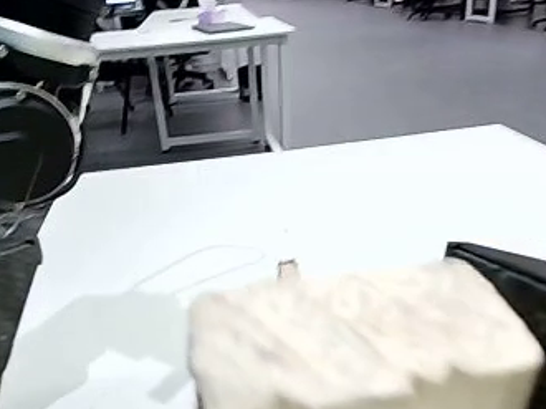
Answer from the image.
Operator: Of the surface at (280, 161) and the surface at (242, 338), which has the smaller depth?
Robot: surface at (242, 338)
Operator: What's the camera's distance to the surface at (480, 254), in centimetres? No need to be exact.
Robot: 9
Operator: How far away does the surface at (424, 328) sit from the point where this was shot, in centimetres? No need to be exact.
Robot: 7
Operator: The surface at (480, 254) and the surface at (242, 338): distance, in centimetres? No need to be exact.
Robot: 5
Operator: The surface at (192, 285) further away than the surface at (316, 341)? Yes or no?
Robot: yes
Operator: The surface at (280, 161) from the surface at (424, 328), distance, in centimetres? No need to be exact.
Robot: 67
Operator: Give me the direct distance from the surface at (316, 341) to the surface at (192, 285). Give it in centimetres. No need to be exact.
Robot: 41
